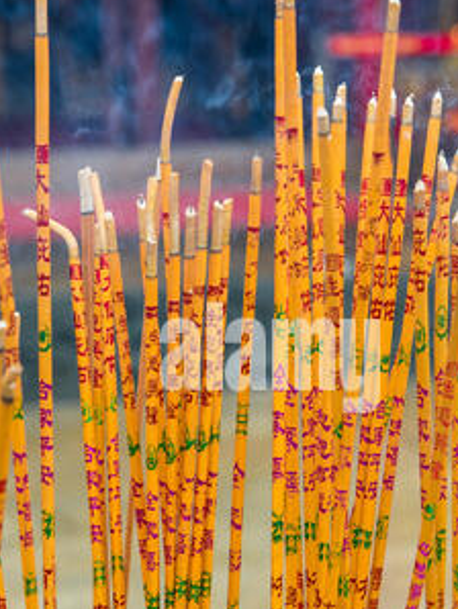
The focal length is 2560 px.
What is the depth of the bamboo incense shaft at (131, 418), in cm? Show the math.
Opposite edges: (107, 212), (129, 576)
Physical size ≈ 14.8 cm
Size in pixels = √((129 − 107)² + (576 − 212)²) = 365 px
Depth = focal length × physical size / size in pixels = 2560 × 14.8 / 365 = 103.8 cm
